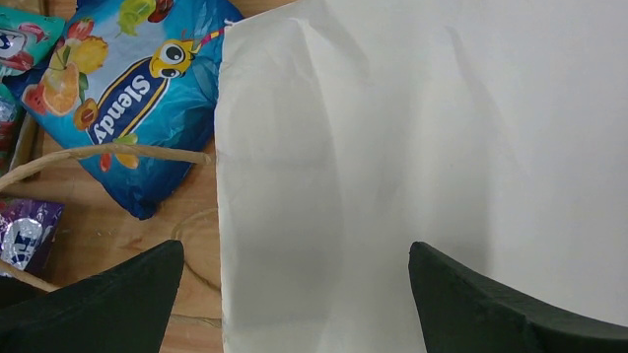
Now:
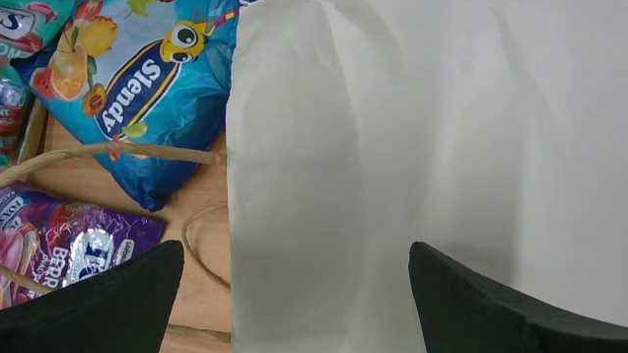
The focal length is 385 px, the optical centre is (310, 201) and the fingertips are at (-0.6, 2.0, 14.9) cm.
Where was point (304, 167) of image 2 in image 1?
[287, 167]
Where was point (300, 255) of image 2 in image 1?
[284, 247]
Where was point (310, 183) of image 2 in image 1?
[291, 182]
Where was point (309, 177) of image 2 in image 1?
[290, 176]
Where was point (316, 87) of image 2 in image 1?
[295, 95]
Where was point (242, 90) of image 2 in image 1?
[228, 98]
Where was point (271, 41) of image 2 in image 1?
[254, 55]
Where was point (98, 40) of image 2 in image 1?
[89, 58]
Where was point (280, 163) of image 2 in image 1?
[264, 163]
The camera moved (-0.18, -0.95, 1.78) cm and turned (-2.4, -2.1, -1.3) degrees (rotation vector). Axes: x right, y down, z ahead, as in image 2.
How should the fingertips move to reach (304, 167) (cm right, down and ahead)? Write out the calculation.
In image 1: (287, 167)
Lens distortion: small
Corrected for the turn = (287, 167) rotated by (2.4, 2.1, 1.3) degrees = (302, 150)
Shift in y = 150 - 167 = -17 px
Pixels from centre = 150 - 201 = -51 px
Depth = (focal length * move down - pixels from centre * move ahead) / shift = (385 * (-0.95) - (-51) * 1.78) / (-17) = (-365.75 - (-90.78)) / (-17) = -274.97 / (-17) = 16.2 cm
Right of the camera = (x - centre x) * depth / focal length = (304 - 310) * 16.2 / 385 = -0.3 cm
Down from the camera = (y - centre y) * depth / focal length = (167 - 201) * 16.2 / 385 = -1.4 cm
Offset = (right, down, depth) - fingertips = (-0.3, -1.4, 16.2) - (-0.6, 2.0, 14.9) = (0.3, -3.4, 1.3) cm
Between the fingers? no
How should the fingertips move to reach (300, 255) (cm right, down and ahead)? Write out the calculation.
In image 1: (284, 247)
Lens distortion: small
Corrected for the turn = (284, 247) rotated by (2.4, 2.1, 1.3) degrees = (297, 230)
Shift in y = 230 - 255 = -25 px
Pixels from centre = 230 - 201 = 29 px
Depth = (focal length * move down - pixels from centre * move ahead) / shift = (385 * (-0.95) - 29 * 1.78) / (-25) = (-365.75 - 51.62) / (-25) = -417.37 / (-25) = 16.7 cm
Right of the camera = (x - centre x) * depth / focal length = (300 - 310) * 16.7 / 385 = -0.4 cm
Down from the camera = (y - centre y) * depth / focal length = (255 - 201) * 16.7 / 385 = 2.3 cm
Offset = (right, down, depth) - fingertips = (-0.4, 2.3, 16.7) - (-0.6, 2.0, 14.9) = (0.2, 0.3, 1.8) cm
Between the fingers? maybe
